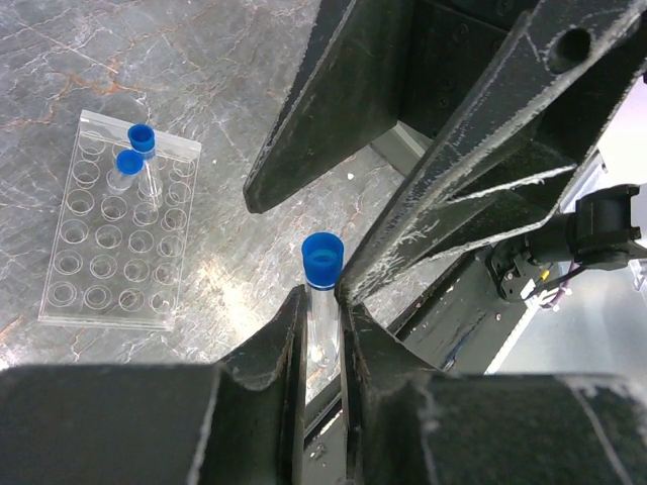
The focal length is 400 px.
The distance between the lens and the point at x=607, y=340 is 64 centimeters.
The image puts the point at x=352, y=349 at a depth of 9 centimeters.
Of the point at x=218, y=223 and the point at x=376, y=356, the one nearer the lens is the point at x=376, y=356.
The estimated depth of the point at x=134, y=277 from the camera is 28 centimeters.
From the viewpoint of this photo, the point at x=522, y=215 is 13 centimeters away.
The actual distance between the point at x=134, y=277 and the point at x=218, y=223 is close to 7 centimeters.
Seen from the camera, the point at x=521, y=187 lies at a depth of 14 centimeters.
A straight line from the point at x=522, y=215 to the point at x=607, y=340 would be 67 centimeters long.
